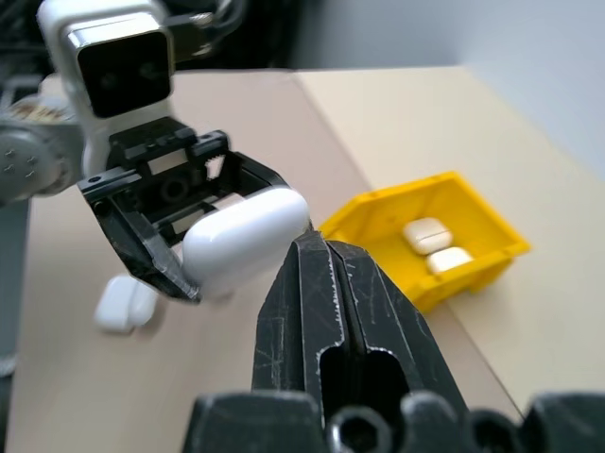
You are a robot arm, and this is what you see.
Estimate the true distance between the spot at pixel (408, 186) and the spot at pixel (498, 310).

161 millimeters

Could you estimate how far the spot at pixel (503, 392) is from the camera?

332 millimeters

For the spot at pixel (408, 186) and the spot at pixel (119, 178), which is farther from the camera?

the spot at pixel (408, 186)

